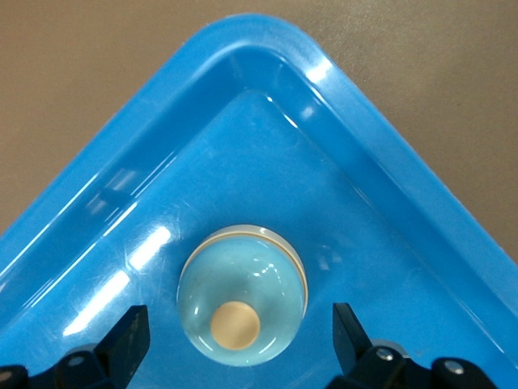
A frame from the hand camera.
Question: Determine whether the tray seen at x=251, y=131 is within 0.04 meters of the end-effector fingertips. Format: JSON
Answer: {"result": false}

